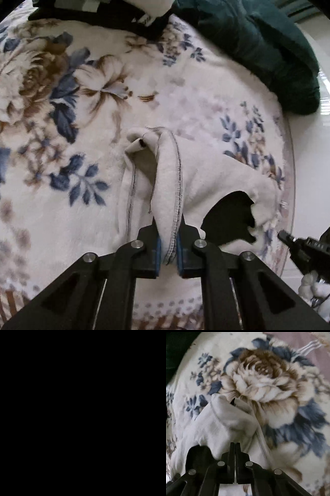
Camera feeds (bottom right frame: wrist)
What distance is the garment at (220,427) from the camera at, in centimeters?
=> 14.8 centimeters
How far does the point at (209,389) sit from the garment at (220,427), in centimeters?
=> 15.3 centimeters
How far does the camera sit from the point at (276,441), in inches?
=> 6.7 inches
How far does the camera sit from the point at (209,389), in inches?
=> 9.7 inches
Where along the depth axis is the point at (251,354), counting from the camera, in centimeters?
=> 20.0 centimeters
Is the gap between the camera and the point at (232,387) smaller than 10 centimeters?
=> no
